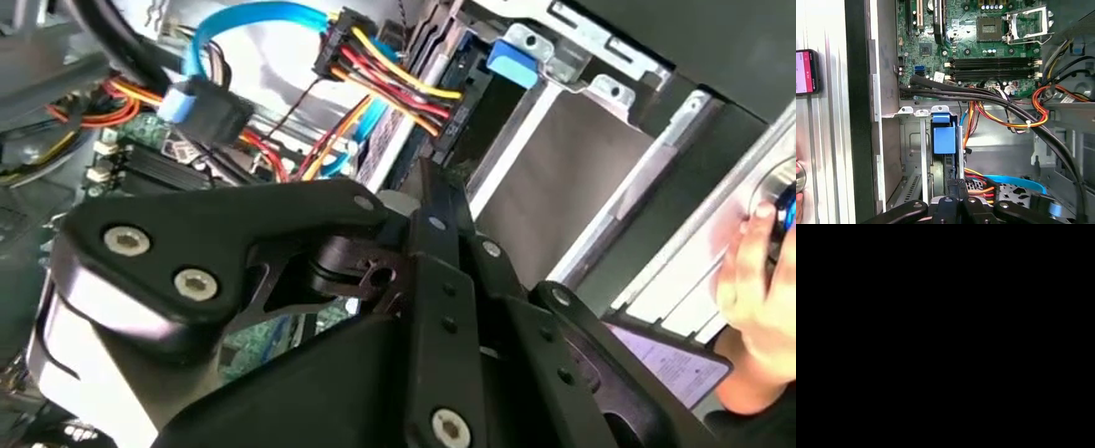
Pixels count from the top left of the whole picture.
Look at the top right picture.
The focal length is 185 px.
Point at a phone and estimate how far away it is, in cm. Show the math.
Location: (805, 70)
Edges: (808, 49), (808, 93)
Size in pixels = 93 - 49 = 44 px
Real size ≈ 7.8 cm
Depth = focal length * real size / size in pixels = 185 * 7.8 / 44 = 32.8 cm
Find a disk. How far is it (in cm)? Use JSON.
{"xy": [944, 139], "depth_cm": 18.3}
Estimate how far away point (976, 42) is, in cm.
31.8
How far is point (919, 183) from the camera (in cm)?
29.0
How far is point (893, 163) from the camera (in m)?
0.28
